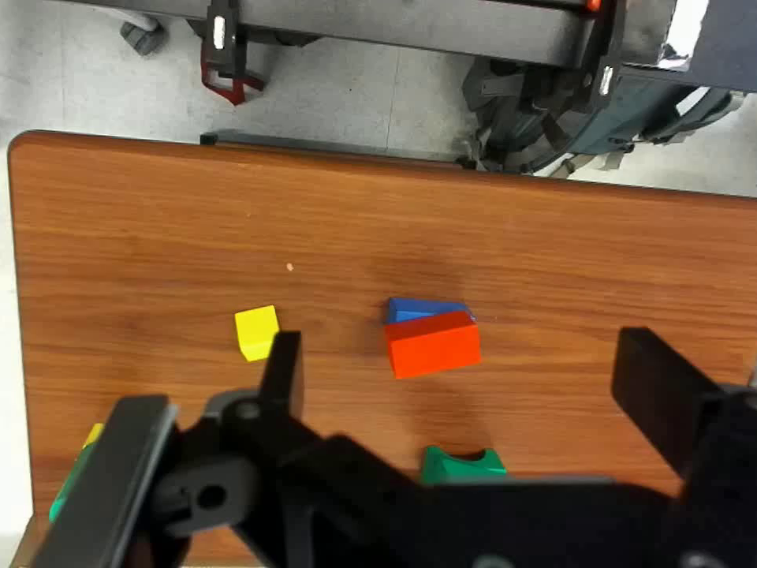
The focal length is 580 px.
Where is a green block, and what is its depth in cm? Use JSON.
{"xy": [443, 470], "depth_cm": 46.2}
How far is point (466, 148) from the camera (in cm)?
129.8
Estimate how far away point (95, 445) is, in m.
0.102
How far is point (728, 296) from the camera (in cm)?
48.0
